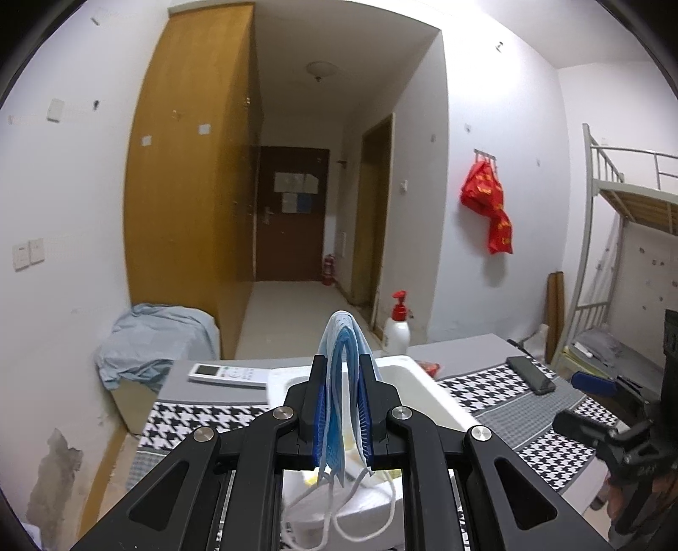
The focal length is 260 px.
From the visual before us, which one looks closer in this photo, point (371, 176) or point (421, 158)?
point (421, 158)

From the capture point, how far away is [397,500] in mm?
128

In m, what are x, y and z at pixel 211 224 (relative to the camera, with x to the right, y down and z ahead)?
(-0.676, -0.372, 1.209)

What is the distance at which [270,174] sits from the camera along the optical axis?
3.420 m

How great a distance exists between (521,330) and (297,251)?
314.4 cm

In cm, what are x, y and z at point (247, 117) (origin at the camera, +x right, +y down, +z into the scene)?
(-80.7, -153.5, 176.3)

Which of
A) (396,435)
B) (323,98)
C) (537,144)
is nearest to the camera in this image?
(396,435)

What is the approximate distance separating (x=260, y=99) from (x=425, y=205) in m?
2.459

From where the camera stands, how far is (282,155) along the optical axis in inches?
132.73

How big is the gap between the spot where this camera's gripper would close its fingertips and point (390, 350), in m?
0.352

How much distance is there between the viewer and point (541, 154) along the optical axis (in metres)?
1.438

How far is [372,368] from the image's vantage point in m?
0.096

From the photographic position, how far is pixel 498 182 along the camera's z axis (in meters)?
1.323

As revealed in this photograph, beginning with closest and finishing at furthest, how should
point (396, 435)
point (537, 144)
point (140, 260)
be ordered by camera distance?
point (396, 435), point (140, 260), point (537, 144)

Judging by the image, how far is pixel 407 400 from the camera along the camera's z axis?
277 mm

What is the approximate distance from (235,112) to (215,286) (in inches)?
44.94

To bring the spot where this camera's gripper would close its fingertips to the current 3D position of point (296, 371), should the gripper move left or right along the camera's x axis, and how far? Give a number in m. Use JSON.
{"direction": "left", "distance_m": 0.047}

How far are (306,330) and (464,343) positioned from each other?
1.871 m

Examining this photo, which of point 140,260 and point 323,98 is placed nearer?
point 140,260

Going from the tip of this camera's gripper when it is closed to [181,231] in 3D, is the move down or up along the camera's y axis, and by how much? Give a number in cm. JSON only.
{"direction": "up", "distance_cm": 37.6}

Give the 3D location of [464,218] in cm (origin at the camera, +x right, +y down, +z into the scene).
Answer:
(75.5, -46.8, 142.7)

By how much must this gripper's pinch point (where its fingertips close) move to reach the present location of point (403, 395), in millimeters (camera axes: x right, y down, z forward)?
(73, 82, 154)

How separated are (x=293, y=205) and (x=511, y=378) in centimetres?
365.8

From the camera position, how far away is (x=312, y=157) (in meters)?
3.482

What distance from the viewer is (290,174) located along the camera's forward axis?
3490 millimetres

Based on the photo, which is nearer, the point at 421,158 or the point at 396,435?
the point at 396,435

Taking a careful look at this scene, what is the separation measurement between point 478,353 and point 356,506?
2.078ft
